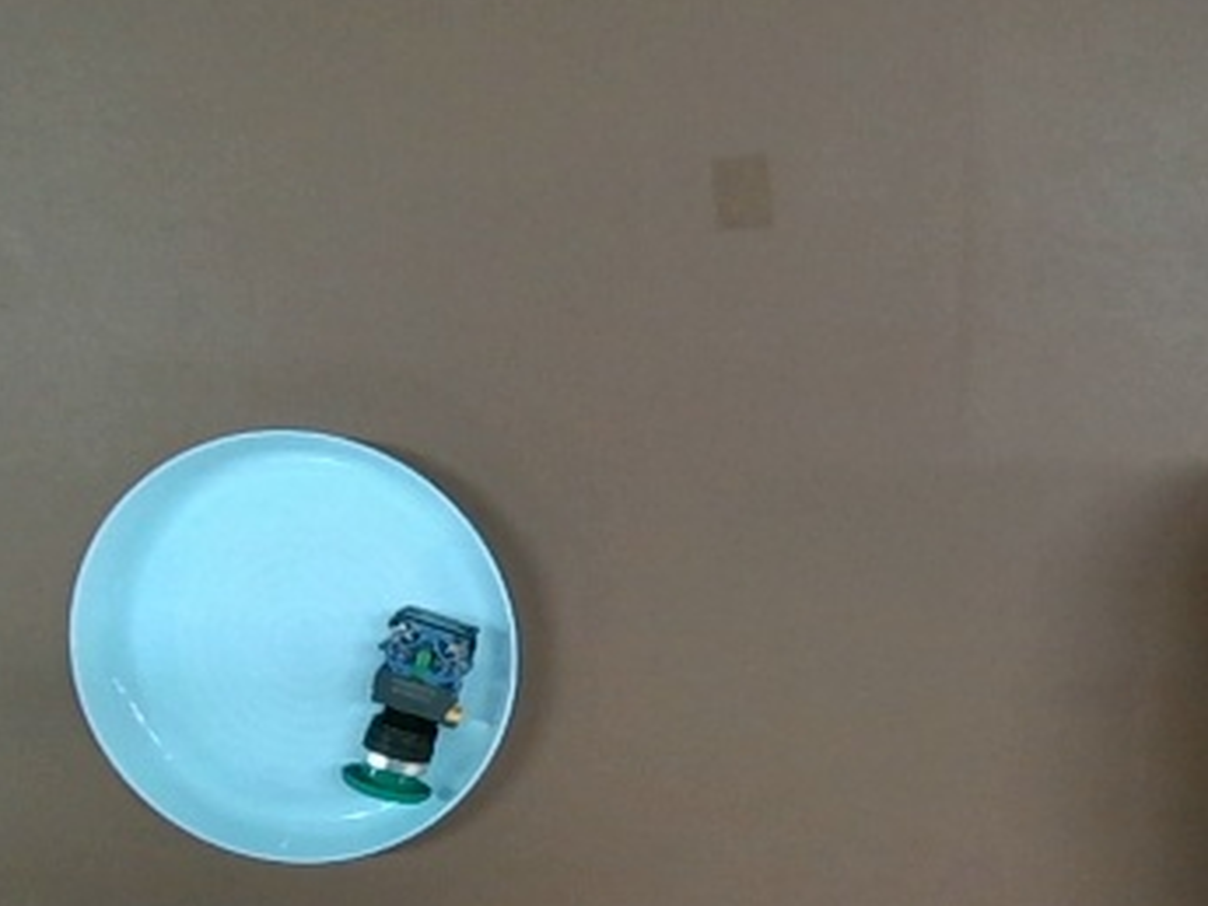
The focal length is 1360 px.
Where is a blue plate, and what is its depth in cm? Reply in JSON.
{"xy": [201, 680], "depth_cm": 58.8}
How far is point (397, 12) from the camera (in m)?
0.544
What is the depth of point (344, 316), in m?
0.565
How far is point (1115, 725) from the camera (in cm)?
61.2
